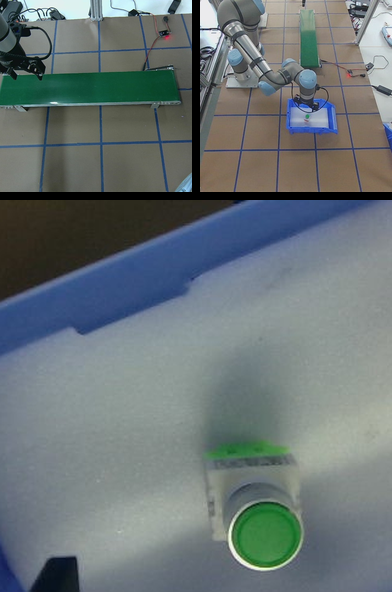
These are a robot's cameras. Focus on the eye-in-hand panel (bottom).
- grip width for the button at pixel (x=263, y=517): 3.2 cm.
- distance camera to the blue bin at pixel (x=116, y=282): 15.2 cm.
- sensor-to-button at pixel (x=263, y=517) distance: 24.2 cm.
